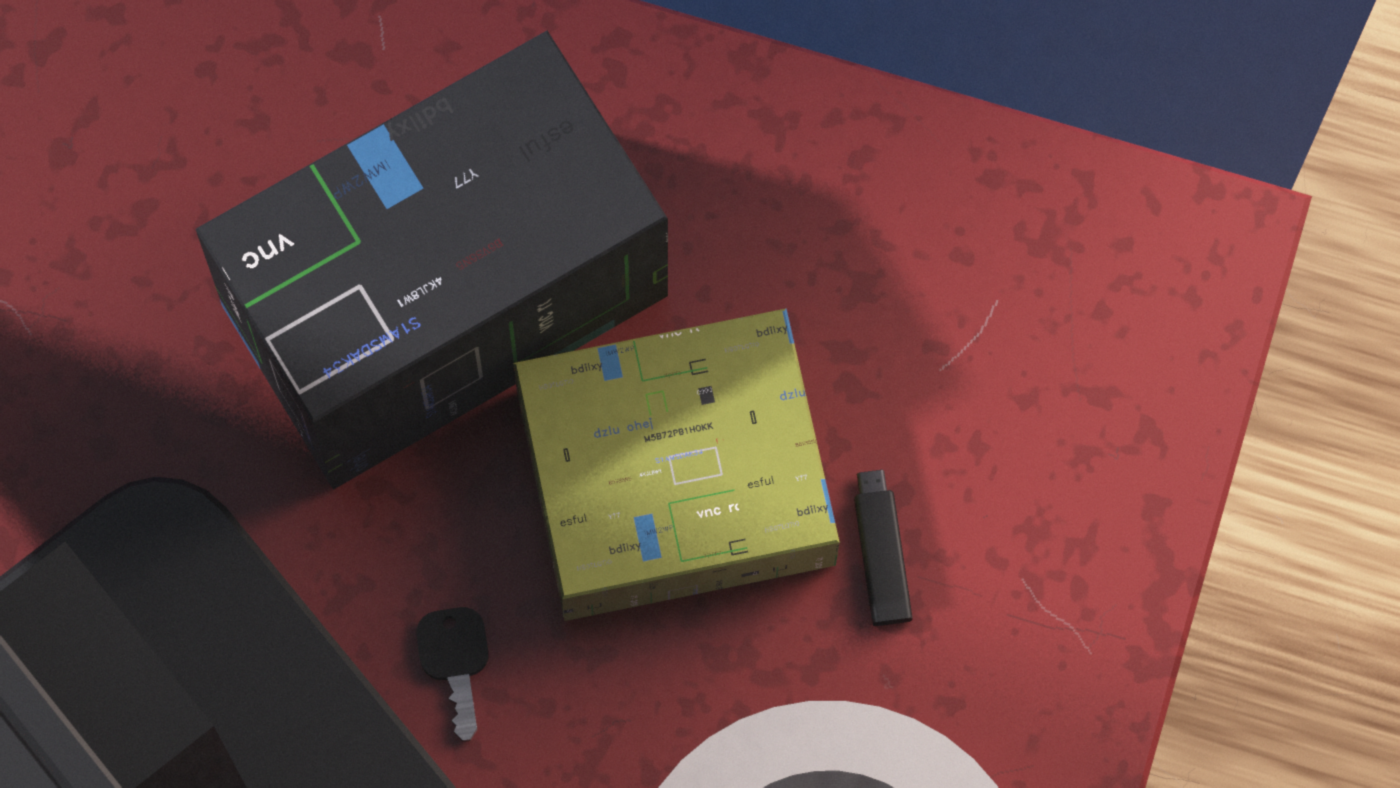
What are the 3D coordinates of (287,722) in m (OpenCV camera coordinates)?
(-0.120, 0.095, 1.192)

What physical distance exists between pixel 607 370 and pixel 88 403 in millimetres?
159

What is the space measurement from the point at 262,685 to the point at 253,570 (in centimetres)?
3.5

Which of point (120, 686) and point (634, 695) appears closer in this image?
point (120, 686)

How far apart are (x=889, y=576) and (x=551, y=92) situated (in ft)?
0.57

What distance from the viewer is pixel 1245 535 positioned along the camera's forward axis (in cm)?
190.5

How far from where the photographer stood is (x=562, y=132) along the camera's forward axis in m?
1.17

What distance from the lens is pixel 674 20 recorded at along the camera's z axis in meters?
1.26

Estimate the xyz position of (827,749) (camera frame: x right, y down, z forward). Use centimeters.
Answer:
(3.6, 10.0, 115.3)

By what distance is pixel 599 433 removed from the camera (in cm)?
119.7

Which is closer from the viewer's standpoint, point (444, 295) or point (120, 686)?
point (120, 686)

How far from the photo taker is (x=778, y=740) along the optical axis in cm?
115.3

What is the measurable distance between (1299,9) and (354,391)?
0.43 meters

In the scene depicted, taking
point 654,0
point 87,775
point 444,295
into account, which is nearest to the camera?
point 87,775

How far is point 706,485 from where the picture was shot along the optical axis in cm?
119.3

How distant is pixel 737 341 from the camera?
1.21 metres

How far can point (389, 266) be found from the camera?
3.815 feet
